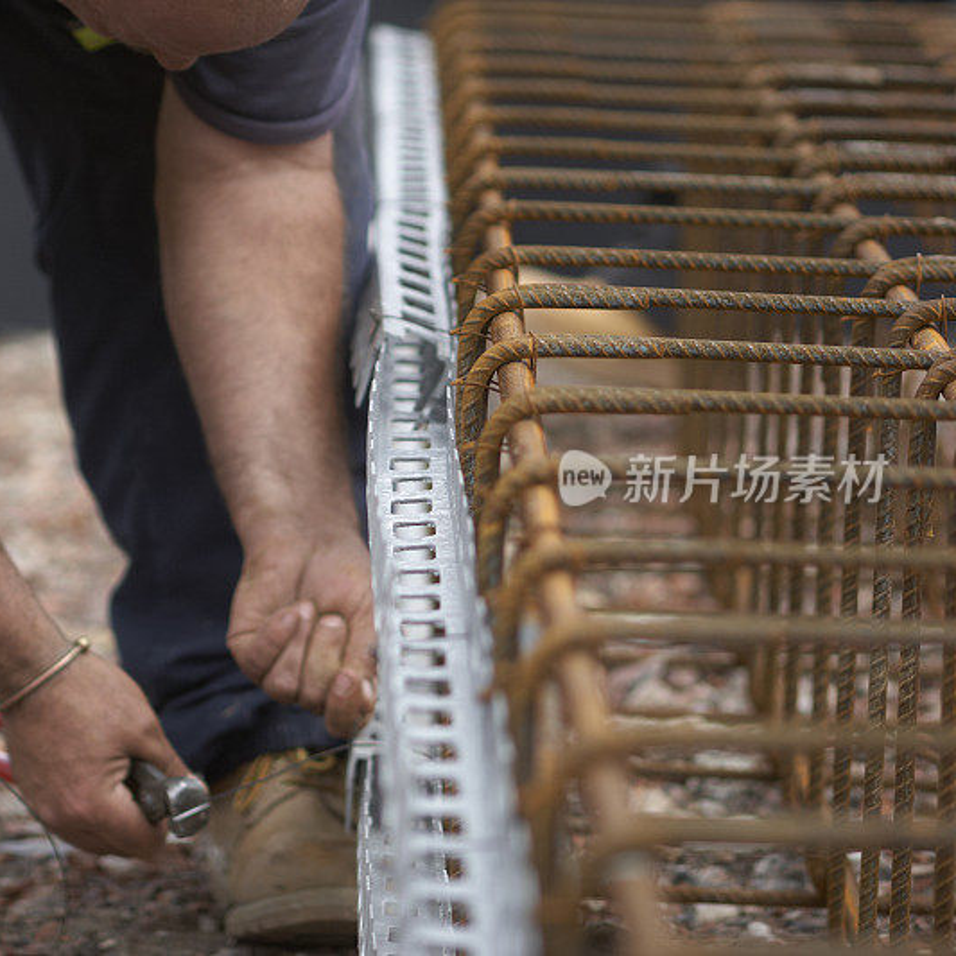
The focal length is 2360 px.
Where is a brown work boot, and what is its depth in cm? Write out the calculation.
Pixel: (286, 852)
Edges: (277, 754), (295, 942)
Span in the image = sqrt((295 - 277)^2 + (942 - 754)^2) = 189 px
Physical span: about 13.6 cm
Depth = focal length * physical span / span in the image = 2360 * 13.6 / 189 = 169.8 cm
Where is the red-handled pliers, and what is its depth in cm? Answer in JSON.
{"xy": [140, 773], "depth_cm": 158.5}
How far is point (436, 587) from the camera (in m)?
1.285
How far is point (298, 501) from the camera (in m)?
1.661
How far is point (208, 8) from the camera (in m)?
1.425
